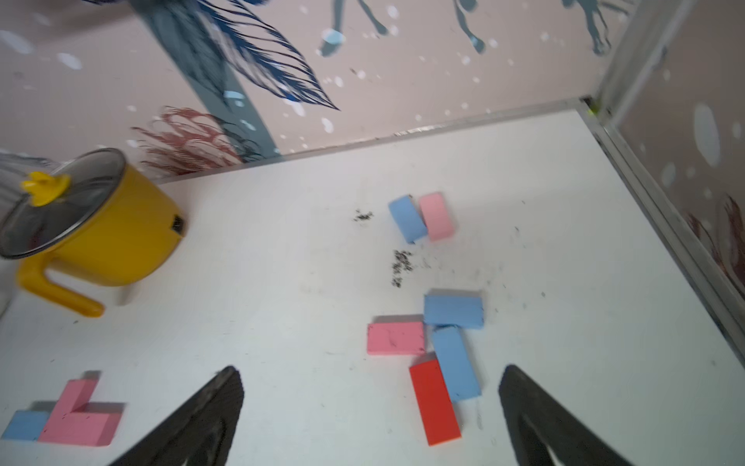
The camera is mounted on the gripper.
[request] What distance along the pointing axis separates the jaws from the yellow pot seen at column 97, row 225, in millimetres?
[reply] roughly 227 mm
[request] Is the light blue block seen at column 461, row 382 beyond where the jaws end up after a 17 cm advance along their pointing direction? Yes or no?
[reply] no
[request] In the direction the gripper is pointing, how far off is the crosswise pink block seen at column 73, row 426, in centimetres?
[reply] roughly 11 cm
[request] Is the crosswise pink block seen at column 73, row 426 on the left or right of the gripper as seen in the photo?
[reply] left
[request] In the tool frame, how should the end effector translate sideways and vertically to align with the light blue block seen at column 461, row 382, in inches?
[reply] right 3 in, down 6 in
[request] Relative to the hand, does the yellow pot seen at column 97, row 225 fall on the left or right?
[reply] left
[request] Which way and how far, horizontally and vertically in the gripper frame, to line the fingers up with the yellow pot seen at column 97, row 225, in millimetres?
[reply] left 342 mm, down 52 mm
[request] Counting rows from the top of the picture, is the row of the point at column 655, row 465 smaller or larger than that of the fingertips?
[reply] larger
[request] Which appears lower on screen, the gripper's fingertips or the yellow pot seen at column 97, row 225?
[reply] the gripper's fingertips
